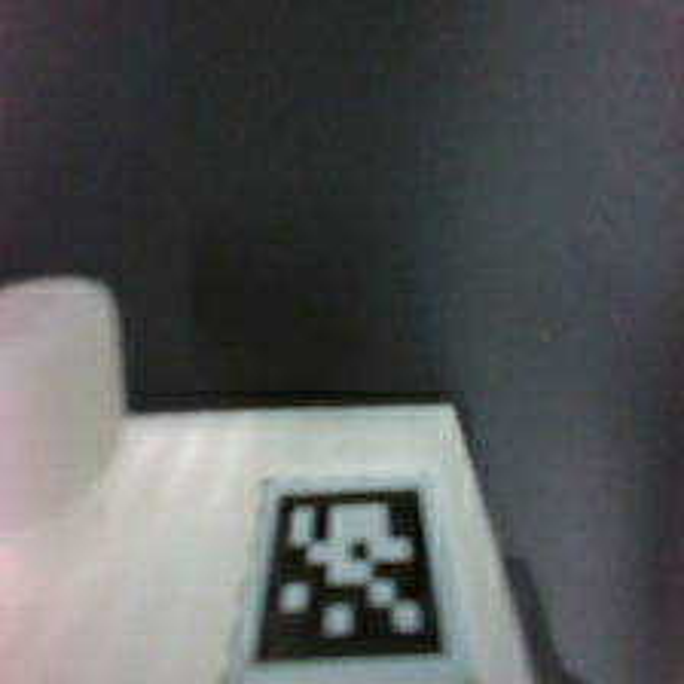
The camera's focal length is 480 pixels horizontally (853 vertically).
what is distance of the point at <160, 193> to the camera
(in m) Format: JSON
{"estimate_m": 0.076}
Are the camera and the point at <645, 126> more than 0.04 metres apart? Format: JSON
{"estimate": true}
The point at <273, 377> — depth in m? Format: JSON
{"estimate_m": 0.082}
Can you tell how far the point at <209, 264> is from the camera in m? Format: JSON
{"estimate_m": 0.078}
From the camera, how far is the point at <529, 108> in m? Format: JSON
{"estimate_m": 0.075}
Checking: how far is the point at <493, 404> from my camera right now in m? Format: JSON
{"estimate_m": 0.083}
